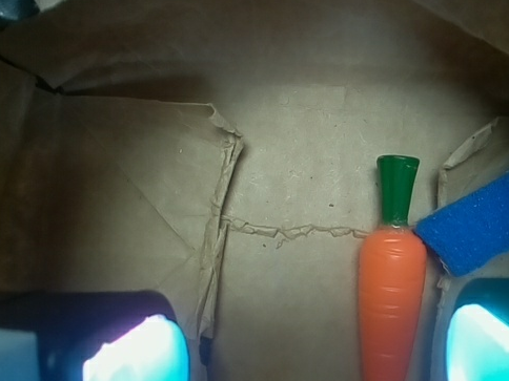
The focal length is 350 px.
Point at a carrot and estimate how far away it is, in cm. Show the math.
Pixel: (392, 258)
Endpoints: (358, 295), (421, 299)
Size in pixels = sqrt((421 - 358)^2 + (299 - 295)^2) = 63 px
True size: about 2.7 cm
Depth = focal length * true size / size in pixels = 350 * 2.7 / 63 = 15.0 cm
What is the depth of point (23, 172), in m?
0.162
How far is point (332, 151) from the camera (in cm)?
17.2
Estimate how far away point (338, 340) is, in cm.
16.0
